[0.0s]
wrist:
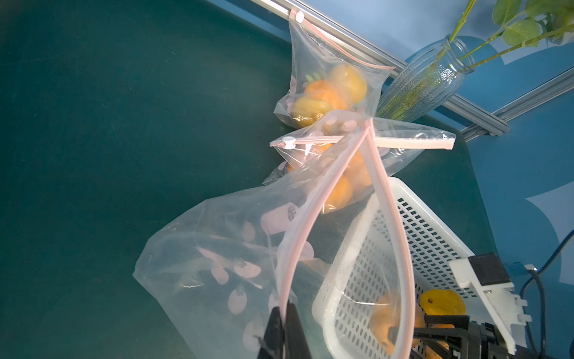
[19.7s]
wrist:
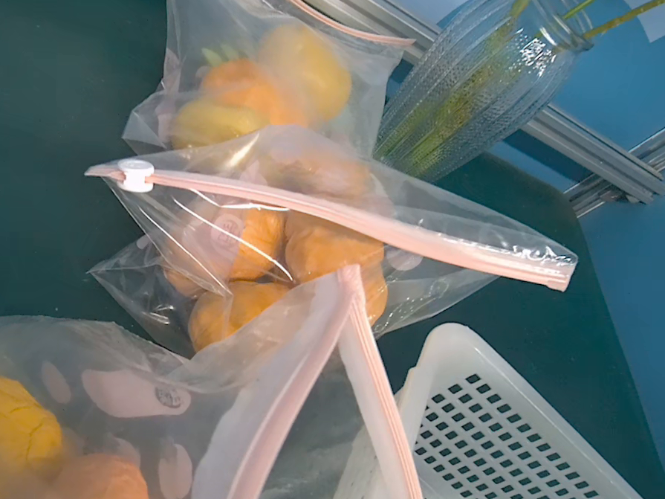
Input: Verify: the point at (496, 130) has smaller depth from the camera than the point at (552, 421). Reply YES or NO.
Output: NO
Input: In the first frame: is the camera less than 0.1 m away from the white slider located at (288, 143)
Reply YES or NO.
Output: NO
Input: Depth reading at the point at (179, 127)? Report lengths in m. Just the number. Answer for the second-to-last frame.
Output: 0.304
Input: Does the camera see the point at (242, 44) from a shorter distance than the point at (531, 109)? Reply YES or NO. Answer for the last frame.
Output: YES
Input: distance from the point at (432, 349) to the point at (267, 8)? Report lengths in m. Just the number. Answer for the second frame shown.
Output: 0.263
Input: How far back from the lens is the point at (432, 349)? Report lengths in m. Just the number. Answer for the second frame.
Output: 0.333
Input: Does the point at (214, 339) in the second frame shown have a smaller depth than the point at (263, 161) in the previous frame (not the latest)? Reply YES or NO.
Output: YES
